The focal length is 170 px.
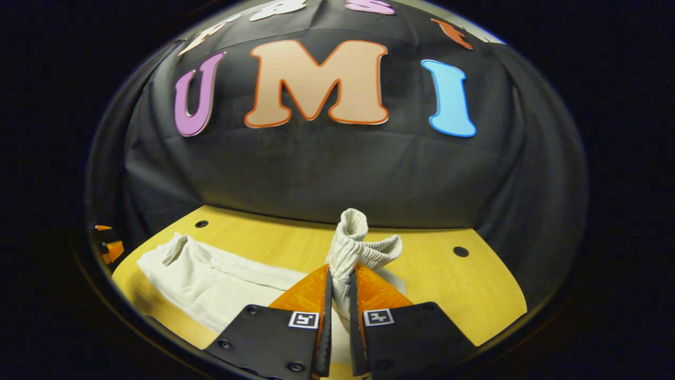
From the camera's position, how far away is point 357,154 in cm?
45.5

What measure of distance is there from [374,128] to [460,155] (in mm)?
293

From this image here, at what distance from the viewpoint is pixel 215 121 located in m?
0.385

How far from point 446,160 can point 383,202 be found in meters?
0.255

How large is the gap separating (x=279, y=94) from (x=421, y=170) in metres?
0.478

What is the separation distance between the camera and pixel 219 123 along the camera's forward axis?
390 millimetres

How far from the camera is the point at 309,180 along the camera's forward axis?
49.0 centimetres

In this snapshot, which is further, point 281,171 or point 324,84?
point 281,171

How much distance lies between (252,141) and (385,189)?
42.8cm

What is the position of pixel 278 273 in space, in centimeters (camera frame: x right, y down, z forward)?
(-11.5, 17.3, 27.7)

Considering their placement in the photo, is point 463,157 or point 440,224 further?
point 440,224

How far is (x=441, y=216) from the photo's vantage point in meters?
0.517

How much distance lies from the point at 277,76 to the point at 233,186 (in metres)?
0.420

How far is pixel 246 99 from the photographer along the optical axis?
1.177 feet

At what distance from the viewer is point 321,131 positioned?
425 millimetres

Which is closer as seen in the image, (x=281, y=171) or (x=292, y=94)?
(x=292, y=94)

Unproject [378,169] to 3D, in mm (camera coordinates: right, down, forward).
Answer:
(114, -81, 468)

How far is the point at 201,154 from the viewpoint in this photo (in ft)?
1.451

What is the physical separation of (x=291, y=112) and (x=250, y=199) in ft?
1.112

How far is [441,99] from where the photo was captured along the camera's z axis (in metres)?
0.346

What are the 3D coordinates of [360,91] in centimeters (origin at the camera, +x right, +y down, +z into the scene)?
(5.9, -30.6, 36.2)
